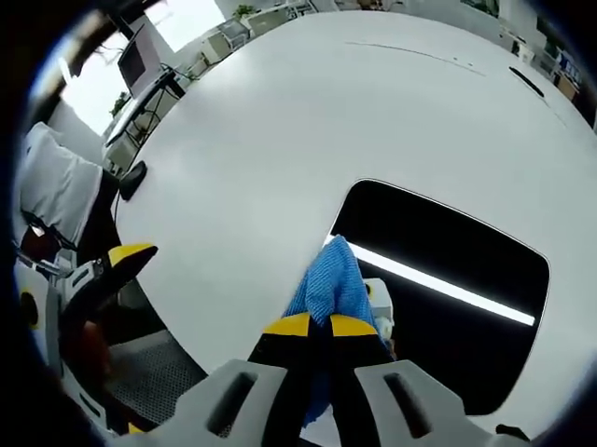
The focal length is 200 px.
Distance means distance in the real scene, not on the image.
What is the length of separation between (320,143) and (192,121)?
0.991ft

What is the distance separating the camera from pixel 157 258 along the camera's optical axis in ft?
0.660

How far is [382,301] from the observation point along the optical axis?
4.50 inches

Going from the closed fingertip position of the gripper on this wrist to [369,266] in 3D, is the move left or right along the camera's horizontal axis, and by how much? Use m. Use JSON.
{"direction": "right", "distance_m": 0.032}

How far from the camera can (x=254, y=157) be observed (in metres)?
0.205

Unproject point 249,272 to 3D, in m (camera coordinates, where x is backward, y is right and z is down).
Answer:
(-0.160, -0.051, 0.040)

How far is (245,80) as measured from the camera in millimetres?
301

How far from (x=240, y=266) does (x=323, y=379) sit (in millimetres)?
119

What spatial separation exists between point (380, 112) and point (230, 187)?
0.187 metres

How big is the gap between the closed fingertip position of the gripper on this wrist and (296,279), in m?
0.032

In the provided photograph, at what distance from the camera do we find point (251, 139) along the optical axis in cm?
21.8

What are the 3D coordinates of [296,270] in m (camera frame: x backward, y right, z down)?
(-0.151, -0.010, 0.035)

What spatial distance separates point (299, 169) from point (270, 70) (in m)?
0.283

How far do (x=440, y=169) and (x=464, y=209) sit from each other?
4.4cm

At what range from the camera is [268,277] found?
154mm

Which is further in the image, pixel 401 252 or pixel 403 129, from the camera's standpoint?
pixel 403 129

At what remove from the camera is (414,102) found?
0.178m

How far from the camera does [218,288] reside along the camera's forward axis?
0.536 ft

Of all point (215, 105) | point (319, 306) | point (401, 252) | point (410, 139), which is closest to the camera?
point (319, 306)

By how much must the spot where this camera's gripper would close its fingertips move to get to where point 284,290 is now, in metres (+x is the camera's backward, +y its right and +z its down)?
(-0.020, -0.030, -0.005)

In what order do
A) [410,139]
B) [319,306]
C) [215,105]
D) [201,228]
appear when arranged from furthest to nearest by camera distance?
[215,105] > [201,228] > [410,139] > [319,306]

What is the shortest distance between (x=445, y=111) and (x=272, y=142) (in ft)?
0.706

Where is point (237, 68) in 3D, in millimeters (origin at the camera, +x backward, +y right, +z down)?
(-357, -183, -404)

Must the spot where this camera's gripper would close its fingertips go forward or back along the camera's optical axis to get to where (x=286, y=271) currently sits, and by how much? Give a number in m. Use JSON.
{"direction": "forward", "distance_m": 0.025}

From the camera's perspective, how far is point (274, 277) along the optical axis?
0.504 ft

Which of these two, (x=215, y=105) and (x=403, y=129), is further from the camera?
(x=215, y=105)

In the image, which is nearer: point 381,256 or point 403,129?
point 381,256
